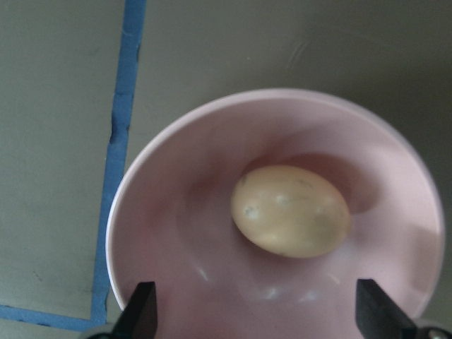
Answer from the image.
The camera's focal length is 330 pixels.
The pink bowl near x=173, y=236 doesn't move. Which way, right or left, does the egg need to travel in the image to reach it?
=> left
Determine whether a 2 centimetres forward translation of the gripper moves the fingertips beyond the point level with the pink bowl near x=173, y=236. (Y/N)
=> Y.
